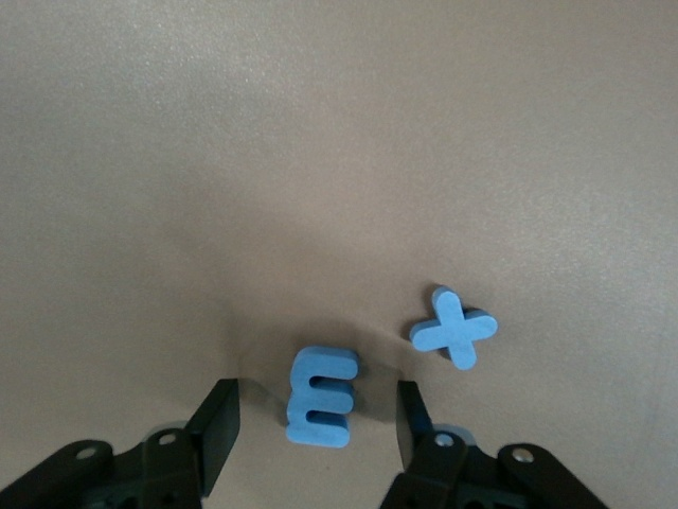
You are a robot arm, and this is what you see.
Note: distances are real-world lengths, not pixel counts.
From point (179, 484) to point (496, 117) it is 5 inches.
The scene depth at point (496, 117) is 5 inches.
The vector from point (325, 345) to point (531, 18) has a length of 5 inches.
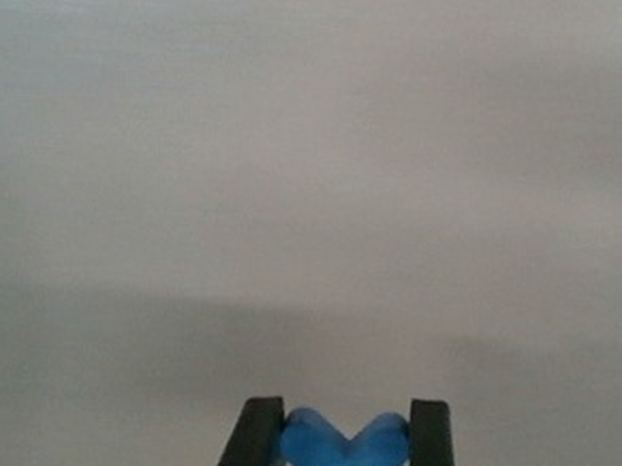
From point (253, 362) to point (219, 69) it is 3 inches.
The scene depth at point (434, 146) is 8 inches.
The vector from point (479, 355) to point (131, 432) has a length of 4 inches.
